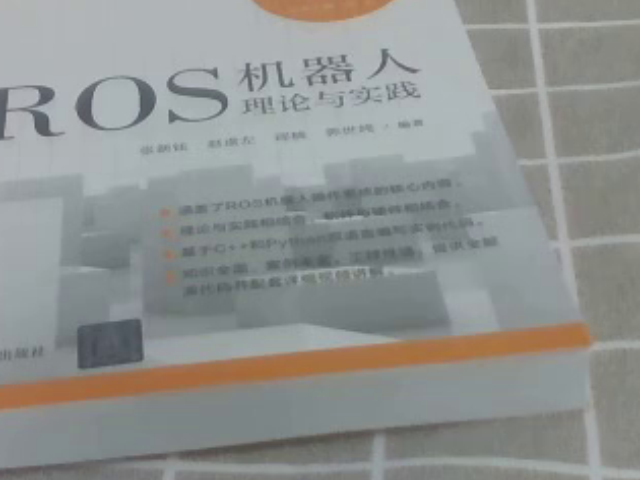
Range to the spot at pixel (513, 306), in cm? 28.7
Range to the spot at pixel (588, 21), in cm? 41.9
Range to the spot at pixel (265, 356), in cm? 27.6
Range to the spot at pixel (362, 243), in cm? 30.6
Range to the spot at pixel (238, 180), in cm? 32.8
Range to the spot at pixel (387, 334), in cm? 28.1
